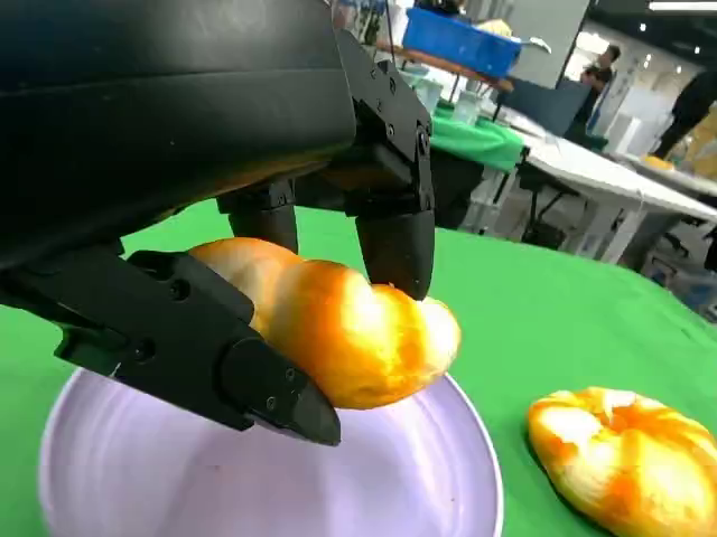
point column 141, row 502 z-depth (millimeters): 169
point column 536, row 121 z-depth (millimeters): 1513
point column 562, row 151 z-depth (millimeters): 1265
